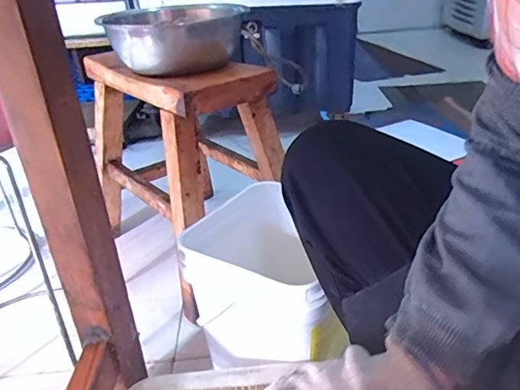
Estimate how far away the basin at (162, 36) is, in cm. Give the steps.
Edges: (95, 22), (248, 11)
Real size ≈ 30.7 cm
Apparent size = √((248 - 95)² + (22 - 11)²) = 153 px
Focal length ≈ 470 px
Distance from the camera = focal length × real size / apparent size = 470 × 30.7 / 153 = 94.3 cm
